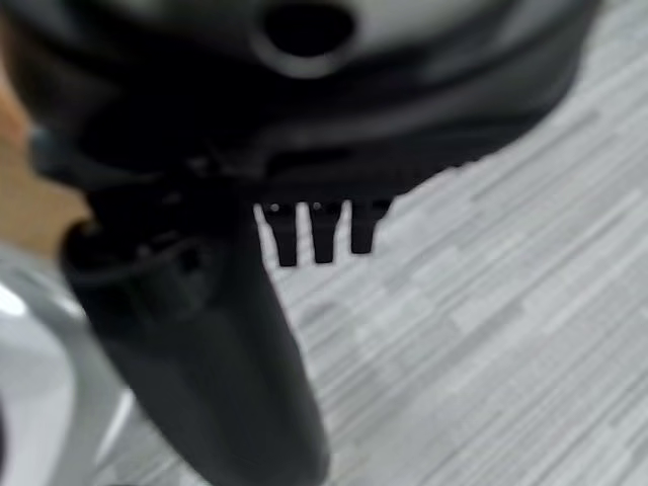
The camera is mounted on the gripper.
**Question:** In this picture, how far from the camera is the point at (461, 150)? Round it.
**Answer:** 6 cm

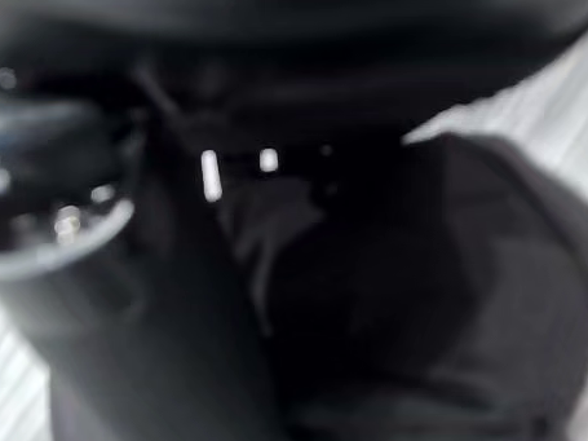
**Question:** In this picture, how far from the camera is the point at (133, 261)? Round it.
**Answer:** 7 cm

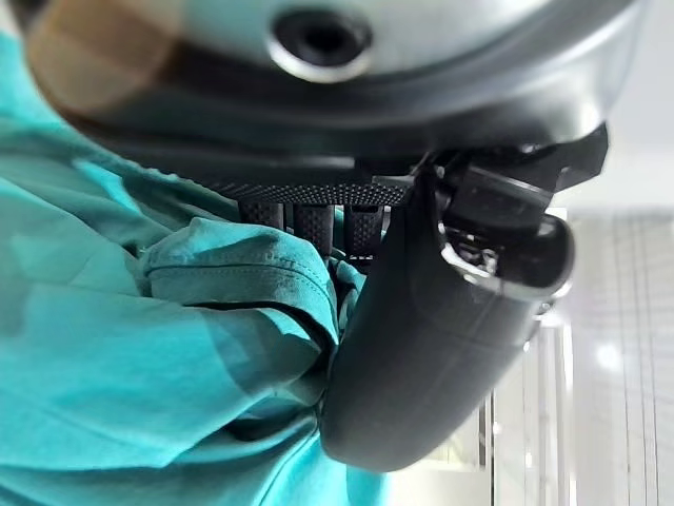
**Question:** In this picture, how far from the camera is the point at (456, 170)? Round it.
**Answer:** 7 cm

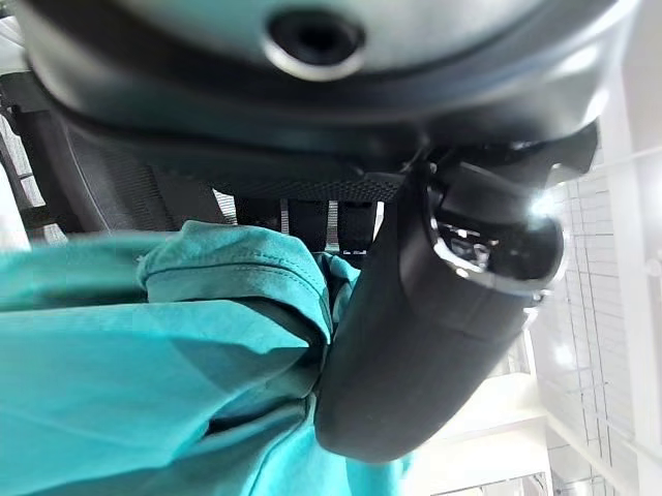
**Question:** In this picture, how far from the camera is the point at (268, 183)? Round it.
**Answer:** 8 cm

